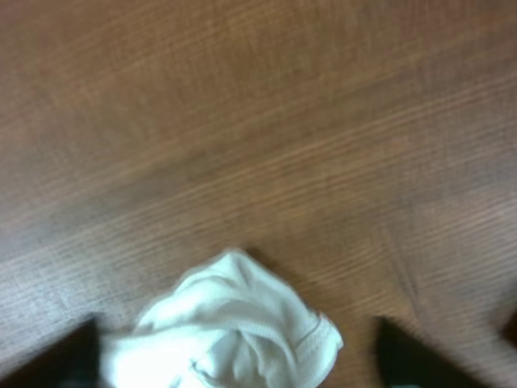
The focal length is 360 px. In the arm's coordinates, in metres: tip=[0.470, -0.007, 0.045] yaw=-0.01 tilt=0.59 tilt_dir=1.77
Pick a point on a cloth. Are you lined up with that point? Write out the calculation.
Cloth: pixel (229, 340)
Going straight down, the gripper lands at: (264, 302)
Offset right in the image ≈ -0.014 m
Offset up in the image ≈ -0.016 m
Image right, in the arm's axes = (cos(yaw), sin(yaw)) = (cos(-0.01), sin(-0.01)) = (1.000, -0.010)
Image up, in the arm's axes = (-sin(yaw), cos(yaw)) = (0.010, 1.000)
Move = offset right * image right + offset up * image up = -0.014 * (1.000, -0.010) + (-0.016) * (0.010, 1.000) = (-0.014, -0.016) m
Goal = tip + move = (0.470, -0.007) + (-0.014, -0.016) = (0.456, -0.023) m
Length of the move = sqrt((-0.014)^2 + (-0.016)^2) = 0.021 m
Lined up (within 0.02 m)? 0.021 >= 0.02, so no
